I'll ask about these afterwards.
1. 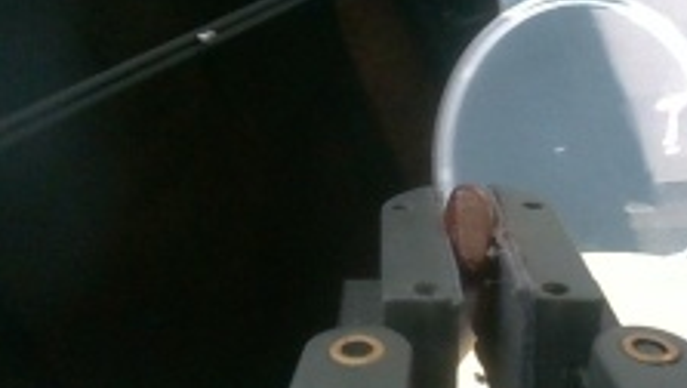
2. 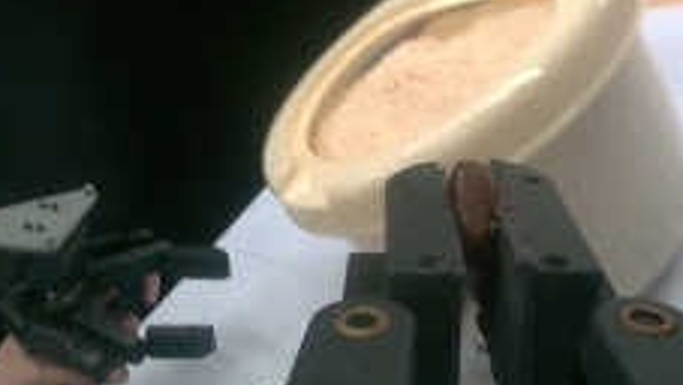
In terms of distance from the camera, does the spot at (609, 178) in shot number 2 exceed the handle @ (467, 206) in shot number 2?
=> Yes.
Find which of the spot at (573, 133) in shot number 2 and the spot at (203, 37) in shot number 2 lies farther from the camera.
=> It's the spot at (203, 37) in shot number 2.
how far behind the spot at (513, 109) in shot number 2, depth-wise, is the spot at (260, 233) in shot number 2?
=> by 41.8 cm
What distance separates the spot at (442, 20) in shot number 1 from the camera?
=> Its depth is about 155.0 cm.
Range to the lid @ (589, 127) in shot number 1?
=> It's roughly 28.5 cm from the lens.
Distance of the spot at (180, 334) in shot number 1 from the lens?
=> I'd say 129.9 cm.
